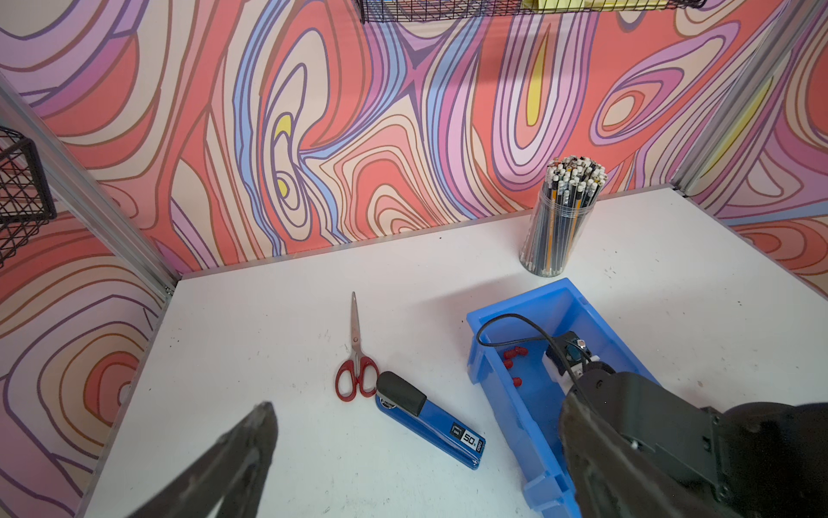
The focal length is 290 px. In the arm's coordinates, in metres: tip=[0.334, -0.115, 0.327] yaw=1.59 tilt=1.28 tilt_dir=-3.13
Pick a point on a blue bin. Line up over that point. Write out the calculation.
Blue bin: pixel (556, 306)
Where the gripper would land: below the image
Gap right in the image: about 0.196 m
Gap up in the image: about 0.209 m
Image right, in the arm's axes = (cos(yaw), sin(yaw)) = (cos(1.59), sin(1.59)) = (-0.019, 1.000)
Image up, in the arm's axes = (-sin(yaw), cos(yaw)) = (-1.000, -0.019)
Move = gap right * image right + gap up * image up = 0.196 * (-0.019, 1.000) + 0.209 * (-1.000, -0.019) = (-0.213, 0.192) m
Goal = tip + move = (0.334, -0.115) + (-0.213, 0.192) = (0.121, 0.077) m
Distance to move = sqrt((-0.213)^2 + 0.192^2) = 0.287 m
Lined up before moving (within 0.02 m)? 0.287 >= 0.02, so no
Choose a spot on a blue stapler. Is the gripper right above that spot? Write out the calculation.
Blue stapler: pixel (406, 405)
Where the gripper would land: below the image
Gap right in the image: about -0.011 m
Gap up in the image: about 0.100 m
Image right, in the arm's axes = (cos(yaw), sin(yaw)) = (cos(1.59), sin(1.59)) = (-0.019, 1.000)
Image up, in the arm's axes = (-sin(yaw), cos(yaw)) = (-1.000, -0.019)
Move = gap right * image right + gap up * image up = -0.011 * (-0.019, 1.000) + 0.100 * (-1.000, -0.019) = (-0.100, -0.013) m
Goal = tip + move = (0.334, -0.115) + (-0.100, -0.013) = (0.234, -0.128) m
Distance to move = sqrt((-0.100)^2 + (-0.013)^2) = 0.101 m
Lined up (within 0.02 m)? 0.101 >= 0.02, so no
